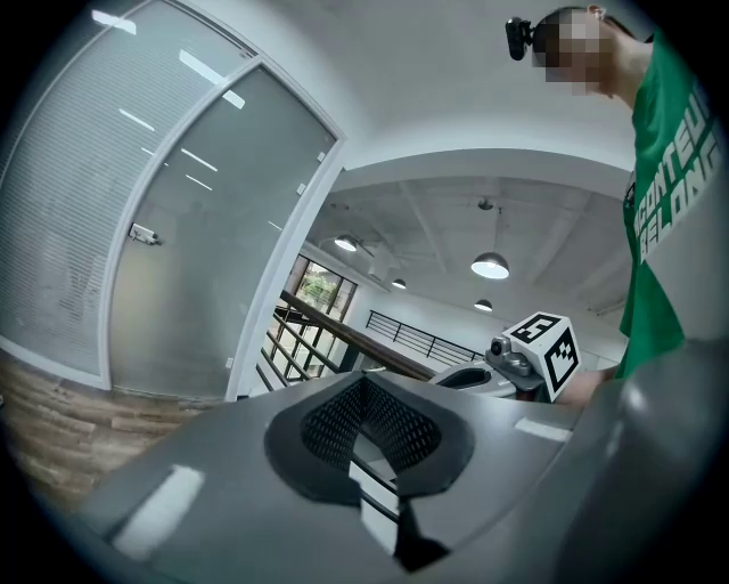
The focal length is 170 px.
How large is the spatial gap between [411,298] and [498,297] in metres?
3.046

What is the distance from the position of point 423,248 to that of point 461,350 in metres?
3.612

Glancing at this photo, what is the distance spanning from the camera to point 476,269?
82.51 inches

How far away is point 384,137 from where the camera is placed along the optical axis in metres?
1.233

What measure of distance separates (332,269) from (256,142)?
4908mm

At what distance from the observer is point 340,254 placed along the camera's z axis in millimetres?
5043

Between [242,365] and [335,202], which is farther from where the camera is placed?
[335,202]

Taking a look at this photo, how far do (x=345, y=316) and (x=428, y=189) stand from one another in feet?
16.965

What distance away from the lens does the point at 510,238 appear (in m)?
2.933

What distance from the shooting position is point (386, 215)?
4.000 metres

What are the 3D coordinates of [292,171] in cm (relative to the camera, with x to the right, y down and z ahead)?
(-50.5, -80.5, 100.9)

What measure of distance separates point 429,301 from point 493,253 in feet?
14.576

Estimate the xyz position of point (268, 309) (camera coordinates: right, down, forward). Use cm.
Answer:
(-67.6, 15.4, 110.5)

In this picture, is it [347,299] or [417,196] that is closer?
[417,196]

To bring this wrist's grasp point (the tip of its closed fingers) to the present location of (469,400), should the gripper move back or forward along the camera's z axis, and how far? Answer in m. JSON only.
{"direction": "back", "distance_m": 0.056}

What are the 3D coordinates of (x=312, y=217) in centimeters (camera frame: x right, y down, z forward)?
(-38.6, -52.0, 118.8)

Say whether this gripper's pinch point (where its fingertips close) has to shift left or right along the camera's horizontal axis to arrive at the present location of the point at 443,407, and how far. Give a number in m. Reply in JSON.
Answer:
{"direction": "right", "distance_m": 0.021}

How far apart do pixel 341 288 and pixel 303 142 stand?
5326mm

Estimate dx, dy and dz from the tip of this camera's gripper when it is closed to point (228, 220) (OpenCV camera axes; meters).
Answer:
(-0.810, -0.447, 0.707)

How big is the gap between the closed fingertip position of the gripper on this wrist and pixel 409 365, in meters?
0.636

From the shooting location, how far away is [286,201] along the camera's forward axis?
1.050 metres

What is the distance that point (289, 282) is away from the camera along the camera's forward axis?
4.782 m

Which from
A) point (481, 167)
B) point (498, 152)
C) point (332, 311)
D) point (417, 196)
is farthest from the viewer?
point (332, 311)

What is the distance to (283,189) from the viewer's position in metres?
1.005

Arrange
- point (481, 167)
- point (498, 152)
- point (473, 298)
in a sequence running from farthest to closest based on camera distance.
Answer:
point (473, 298)
point (481, 167)
point (498, 152)

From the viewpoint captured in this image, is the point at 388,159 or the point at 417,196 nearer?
the point at 388,159

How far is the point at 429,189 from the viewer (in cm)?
275.3
